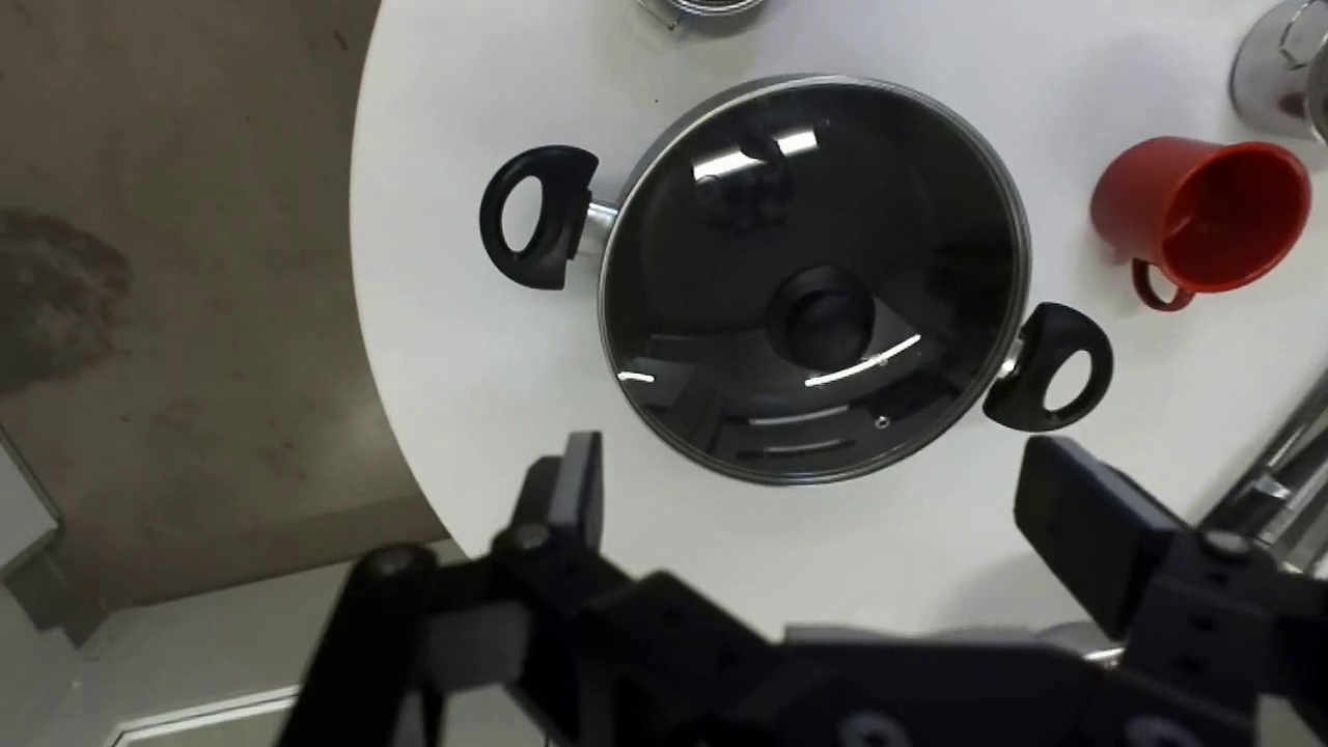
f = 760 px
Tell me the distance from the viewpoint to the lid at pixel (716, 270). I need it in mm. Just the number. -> 510
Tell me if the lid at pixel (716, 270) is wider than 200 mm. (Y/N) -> Y.
